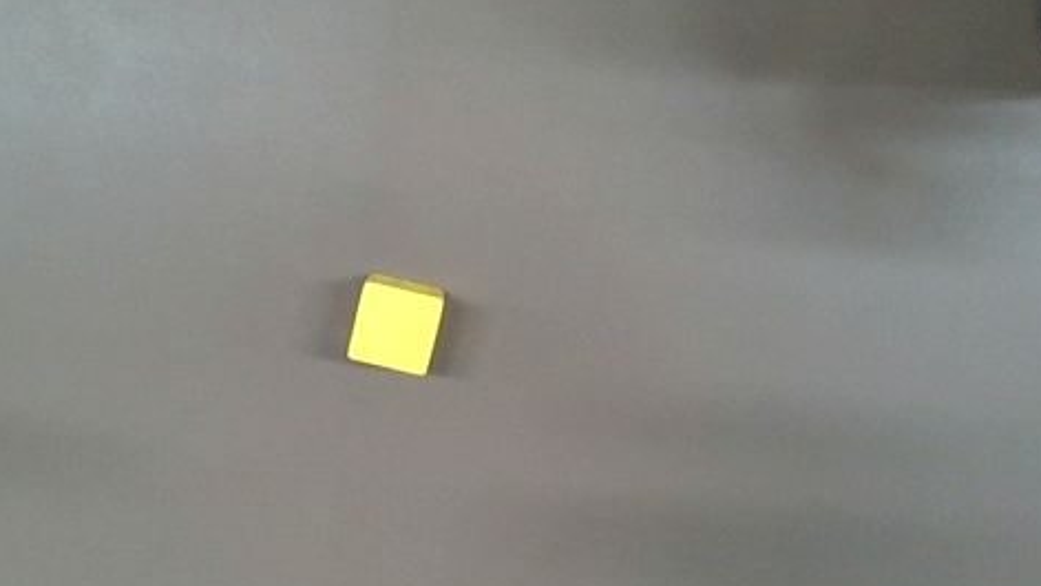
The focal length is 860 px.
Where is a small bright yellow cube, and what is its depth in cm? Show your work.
Location: (401, 312)
Edge pixels: (386, 368), (406, 282)
Size in pixels = √((406 − 386)² + (368 − 282)²) = 88 px
True size ≈ 5.4 cm
Depth = focal length × true size / size in pixels = 860 × 5.4 / 88 = 52.8 cm
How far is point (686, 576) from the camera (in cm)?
59.4
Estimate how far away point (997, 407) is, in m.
0.565
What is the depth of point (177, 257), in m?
0.565
